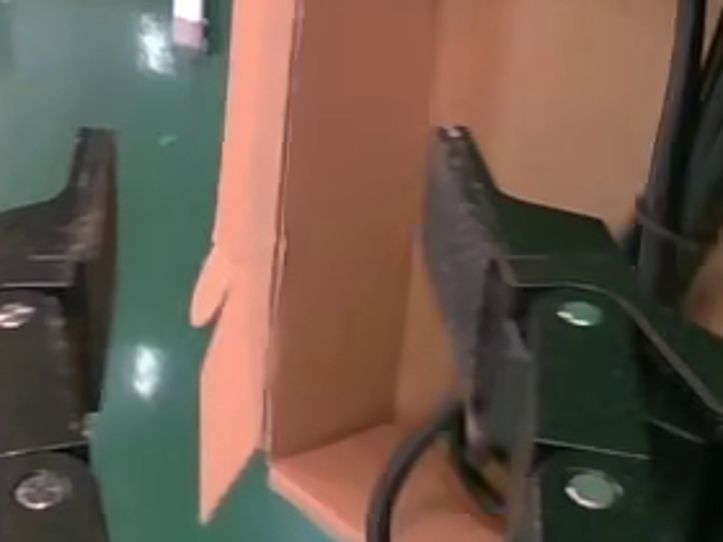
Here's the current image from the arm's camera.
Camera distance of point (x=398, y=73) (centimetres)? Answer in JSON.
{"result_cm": 32.1}
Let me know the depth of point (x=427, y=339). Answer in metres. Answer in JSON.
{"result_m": 0.358}
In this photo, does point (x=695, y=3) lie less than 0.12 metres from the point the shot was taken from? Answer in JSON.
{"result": false}
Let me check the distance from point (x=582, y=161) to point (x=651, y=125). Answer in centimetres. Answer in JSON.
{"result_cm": 2.3}
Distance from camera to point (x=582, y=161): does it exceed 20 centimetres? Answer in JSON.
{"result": true}
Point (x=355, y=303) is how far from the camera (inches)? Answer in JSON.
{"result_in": 13.5}
